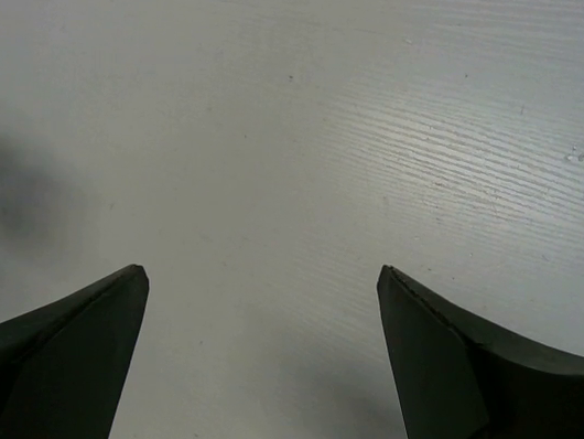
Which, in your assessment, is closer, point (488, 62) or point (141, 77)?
point (488, 62)

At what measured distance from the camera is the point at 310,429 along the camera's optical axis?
0.283m

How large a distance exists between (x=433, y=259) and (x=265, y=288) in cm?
11.6

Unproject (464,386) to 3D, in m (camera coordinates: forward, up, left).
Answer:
(0.083, -0.032, -0.033)

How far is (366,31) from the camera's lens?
29.2 cm

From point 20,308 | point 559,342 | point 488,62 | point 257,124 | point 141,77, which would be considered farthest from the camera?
point 20,308

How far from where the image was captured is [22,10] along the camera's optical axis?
442 millimetres

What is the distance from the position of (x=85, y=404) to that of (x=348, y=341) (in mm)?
200

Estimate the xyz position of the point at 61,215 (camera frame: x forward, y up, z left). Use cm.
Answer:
(39.5, 0.4, 21.6)

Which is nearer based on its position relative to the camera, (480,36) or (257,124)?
(480,36)

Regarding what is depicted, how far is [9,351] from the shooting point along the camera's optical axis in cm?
7.4

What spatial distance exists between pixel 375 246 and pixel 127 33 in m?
0.288

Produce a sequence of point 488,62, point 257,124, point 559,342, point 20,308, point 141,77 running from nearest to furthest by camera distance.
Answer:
point 559,342, point 488,62, point 257,124, point 141,77, point 20,308

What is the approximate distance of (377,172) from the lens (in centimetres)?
28.1

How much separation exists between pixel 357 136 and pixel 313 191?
4.7 cm

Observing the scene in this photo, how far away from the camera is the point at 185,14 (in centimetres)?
35.4

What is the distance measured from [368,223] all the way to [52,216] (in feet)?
0.987

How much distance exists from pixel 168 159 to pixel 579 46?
0.933 feet

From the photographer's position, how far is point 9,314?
414 millimetres

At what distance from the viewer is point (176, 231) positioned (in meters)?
0.340

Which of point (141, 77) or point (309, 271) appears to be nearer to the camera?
point (309, 271)

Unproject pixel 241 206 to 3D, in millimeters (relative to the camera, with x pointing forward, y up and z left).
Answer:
(318, 9, 37)

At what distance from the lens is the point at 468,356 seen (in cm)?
8.2
